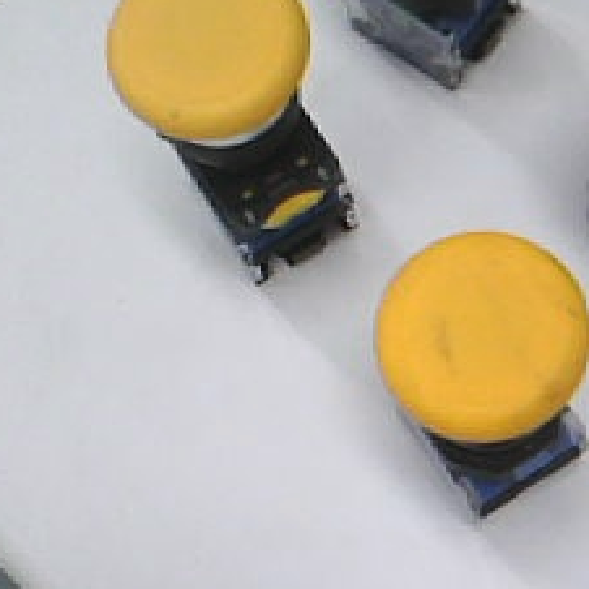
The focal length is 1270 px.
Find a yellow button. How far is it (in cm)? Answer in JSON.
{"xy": [486, 324], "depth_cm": 22.0}
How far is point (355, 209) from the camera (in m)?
0.307
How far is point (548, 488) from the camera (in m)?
0.286
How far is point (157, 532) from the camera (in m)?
0.289
